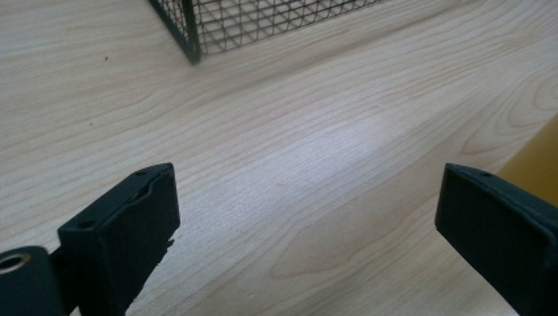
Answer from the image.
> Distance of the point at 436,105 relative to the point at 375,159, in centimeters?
6.5
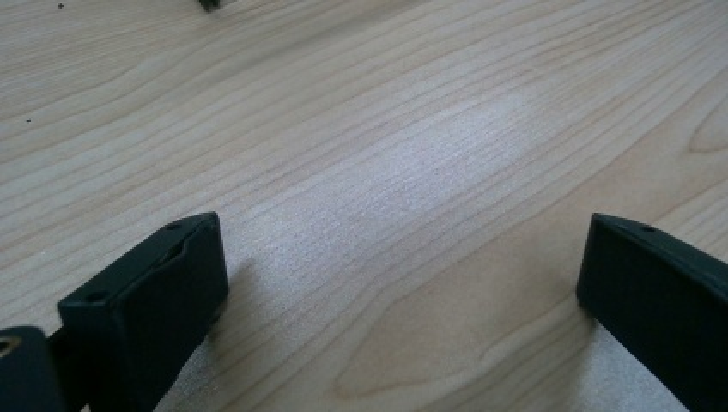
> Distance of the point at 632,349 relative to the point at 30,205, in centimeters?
15.8
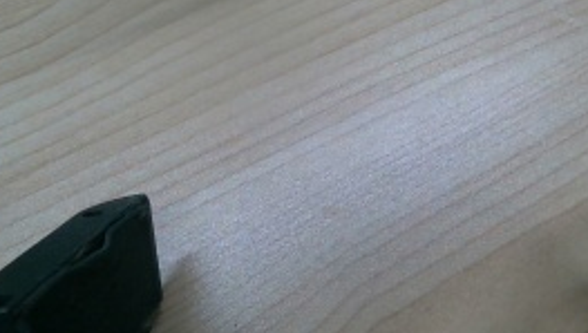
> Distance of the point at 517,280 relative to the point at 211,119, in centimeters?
7.9
